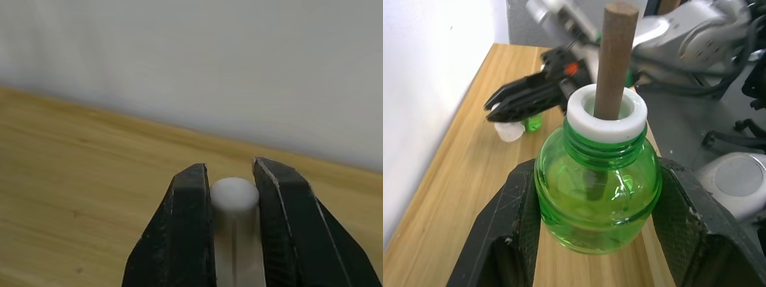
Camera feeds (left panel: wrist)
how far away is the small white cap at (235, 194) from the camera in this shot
I'd estimate 0.090 meters.
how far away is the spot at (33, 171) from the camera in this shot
I'd estimate 0.191 meters.
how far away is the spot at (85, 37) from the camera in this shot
I'd estimate 0.209 meters.
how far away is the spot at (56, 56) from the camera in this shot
I'd estimate 0.224 meters.
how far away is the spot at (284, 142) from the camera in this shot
I'd estimate 0.211 meters.
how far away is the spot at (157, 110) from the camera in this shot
I'd estimate 0.230 meters.
